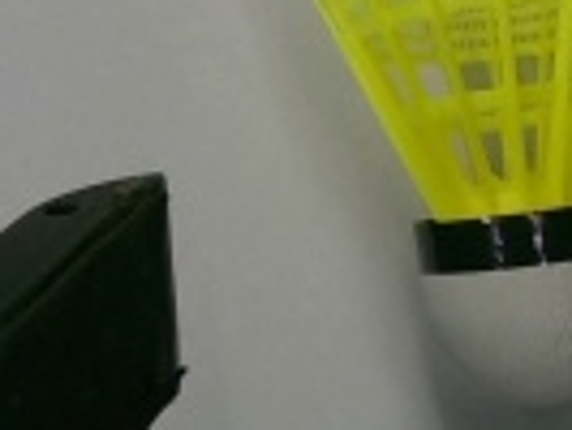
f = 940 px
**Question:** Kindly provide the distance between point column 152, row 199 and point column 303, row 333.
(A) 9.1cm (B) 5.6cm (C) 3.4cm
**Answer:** (B)

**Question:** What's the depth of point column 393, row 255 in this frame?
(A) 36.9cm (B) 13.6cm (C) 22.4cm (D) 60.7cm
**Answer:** (B)

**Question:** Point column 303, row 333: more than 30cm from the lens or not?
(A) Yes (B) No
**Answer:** (B)

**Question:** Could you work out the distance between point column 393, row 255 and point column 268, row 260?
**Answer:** 1.9cm

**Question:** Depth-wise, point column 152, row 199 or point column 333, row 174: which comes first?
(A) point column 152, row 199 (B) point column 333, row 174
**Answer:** (A)

